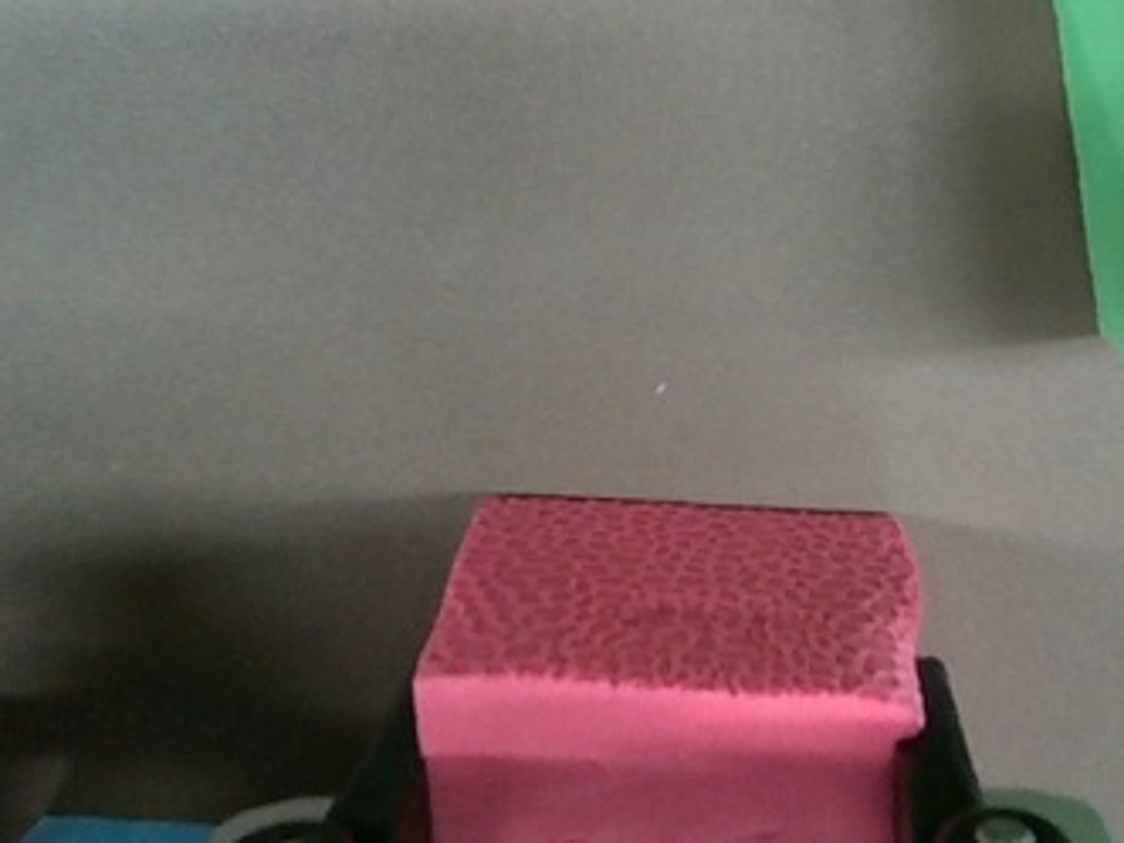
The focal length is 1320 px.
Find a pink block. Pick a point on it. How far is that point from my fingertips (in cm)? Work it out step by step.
Where the fingertips would meet: at (676, 723), depth ≈ 16.4 cm
Pink block: at (668, 695), depth ≈ 13.2 cm
Ahead = object depth - fingertip depth = 13.2 - 16.4 = -3.2 cm
Right of the fingertips ≈ 0.1 cm
Down from the fingertips ≈ -1.4 cm
Straight-line distance = √(ahead² + right² + down²) = √((-3.2)² + 0.1² + (-1.4)²) = 3.5 cm
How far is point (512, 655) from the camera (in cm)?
13.6
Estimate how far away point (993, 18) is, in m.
0.181
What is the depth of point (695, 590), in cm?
15.3
